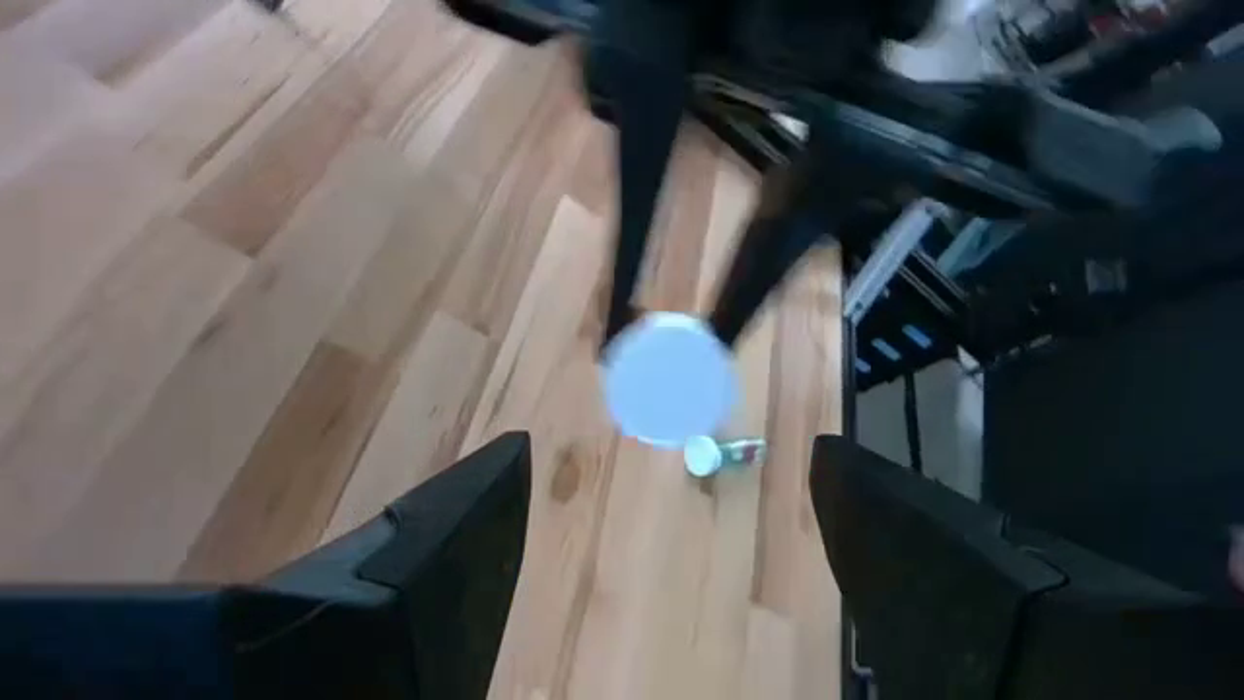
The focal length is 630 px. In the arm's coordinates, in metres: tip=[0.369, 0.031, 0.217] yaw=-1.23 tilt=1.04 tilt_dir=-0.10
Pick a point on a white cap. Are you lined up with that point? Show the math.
White cap: at (667, 380)
Spot straight below the gripper: (338, 625)
Gap right in the picture ≈ 0.007 m
Gap up in the picture ≈ 0.025 m
Picture right, in the arm's axes = (cos(yaw), sin(yaw)) = (cos(-1.23), sin(-1.23)) = (0.334, -0.942)
Picture up, in the arm's axes = (-sin(yaw), cos(yaw)) = (0.942, 0.334)
Move = gap right × picture right + gap up × picture up = 0.007 × (0.334, -0.942) + 0.025 × (0.942, 0.334) = (0.026, 0.002) m
Target = tip + move = (0.369, 0.031) + (0.026, 0.002) = (0.395, 0.033) m
Length of the move = √(0.026² + 0.002²) = 0.026 m
Lined up (within 0.02 m)? 0.026 ≥ 0.02, so no
